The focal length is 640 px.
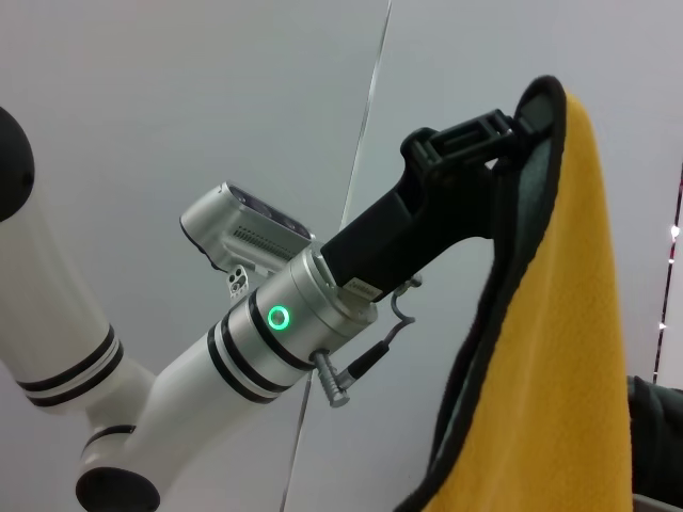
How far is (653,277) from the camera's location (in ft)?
2.392

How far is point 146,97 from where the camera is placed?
0.617m

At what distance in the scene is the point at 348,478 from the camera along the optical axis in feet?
2.087

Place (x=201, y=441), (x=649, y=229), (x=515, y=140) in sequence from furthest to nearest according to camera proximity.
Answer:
(x=649, y=229) → (x=201, y=441) → (x=515, y=140)

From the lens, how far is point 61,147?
1.961 ft

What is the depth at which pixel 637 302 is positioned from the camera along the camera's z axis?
0.725 meters

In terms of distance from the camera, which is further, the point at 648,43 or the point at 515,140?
the point at 648,43

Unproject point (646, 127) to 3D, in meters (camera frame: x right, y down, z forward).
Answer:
(0.335, -0.147, 0.736)

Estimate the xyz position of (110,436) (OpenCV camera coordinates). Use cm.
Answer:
(-14.7, 11.1, 40.2)

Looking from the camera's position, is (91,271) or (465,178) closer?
(465,178)

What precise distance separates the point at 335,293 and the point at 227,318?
0.077 metres

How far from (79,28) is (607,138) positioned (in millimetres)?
557

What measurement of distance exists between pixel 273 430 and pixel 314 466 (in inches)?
2.14

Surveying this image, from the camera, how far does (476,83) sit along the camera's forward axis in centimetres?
69.3

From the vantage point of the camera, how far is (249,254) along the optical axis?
418mm

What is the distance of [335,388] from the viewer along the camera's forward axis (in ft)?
1.192

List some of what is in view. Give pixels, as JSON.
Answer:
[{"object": "towel", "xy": [560, 353]}]

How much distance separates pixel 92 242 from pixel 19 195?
0.277 metres
